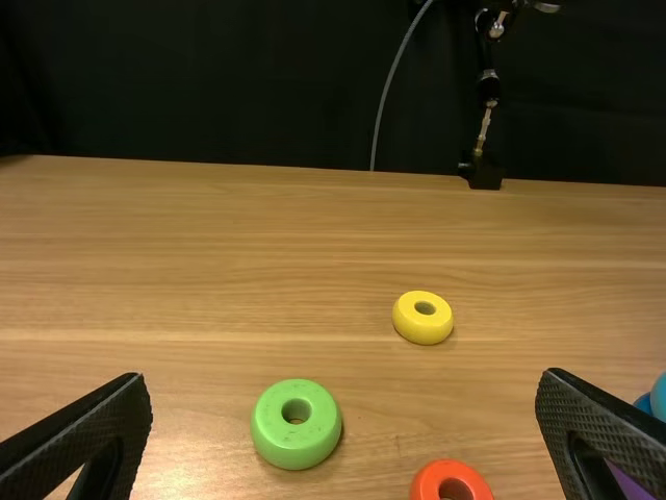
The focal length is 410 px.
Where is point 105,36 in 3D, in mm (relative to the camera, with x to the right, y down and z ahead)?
(-331, -302, 577)

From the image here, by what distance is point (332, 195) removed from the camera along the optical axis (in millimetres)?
538

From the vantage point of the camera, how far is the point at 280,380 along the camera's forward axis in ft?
0.910

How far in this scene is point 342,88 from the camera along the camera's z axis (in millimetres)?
630

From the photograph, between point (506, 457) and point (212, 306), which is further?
point (212, 306)

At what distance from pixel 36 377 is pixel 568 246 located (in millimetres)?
517

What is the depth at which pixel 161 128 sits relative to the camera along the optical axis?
0.647 metres

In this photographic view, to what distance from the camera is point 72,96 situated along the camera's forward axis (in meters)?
0.616

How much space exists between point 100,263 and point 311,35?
430 mm

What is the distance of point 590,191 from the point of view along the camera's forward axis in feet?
2.060

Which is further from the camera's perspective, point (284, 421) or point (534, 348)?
point (534, 348)

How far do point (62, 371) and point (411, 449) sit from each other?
23.2cm

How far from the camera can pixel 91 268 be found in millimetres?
365

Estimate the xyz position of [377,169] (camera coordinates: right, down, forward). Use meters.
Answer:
(0.070, -0.135, 0.702)

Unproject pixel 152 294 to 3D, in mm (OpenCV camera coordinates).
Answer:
(-155, 39, 341)

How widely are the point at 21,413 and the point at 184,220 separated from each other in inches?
9.71

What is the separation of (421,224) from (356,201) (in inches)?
3.62

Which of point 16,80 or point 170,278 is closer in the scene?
point 170,278

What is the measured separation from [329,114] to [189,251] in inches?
14.02

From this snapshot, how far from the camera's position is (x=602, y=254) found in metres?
0.460

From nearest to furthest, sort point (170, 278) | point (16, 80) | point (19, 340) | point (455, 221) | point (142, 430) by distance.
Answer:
1. point (142, 430)
2. point (19, 340)
3. point (170, 278)
4. point (455, 221)
5. point (16, 80)

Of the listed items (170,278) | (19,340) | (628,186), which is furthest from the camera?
(628,186)

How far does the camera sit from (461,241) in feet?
1.512
